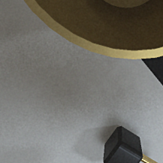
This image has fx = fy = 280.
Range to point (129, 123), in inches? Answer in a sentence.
Point (129, 123) lies at roughly 8.9 in from the camera.
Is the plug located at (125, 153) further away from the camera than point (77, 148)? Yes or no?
no
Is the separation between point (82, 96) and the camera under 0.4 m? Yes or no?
yes
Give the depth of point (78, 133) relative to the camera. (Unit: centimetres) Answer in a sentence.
Looking through the camera, point (78, 133) is about 23.3 cm away.
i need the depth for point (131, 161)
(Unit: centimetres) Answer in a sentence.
Point (131, 161) lies at roughly 19.7 cm from the camera.
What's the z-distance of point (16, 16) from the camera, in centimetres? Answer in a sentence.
The z-distance from the camera to point (16, 16) is 21.5 cm.
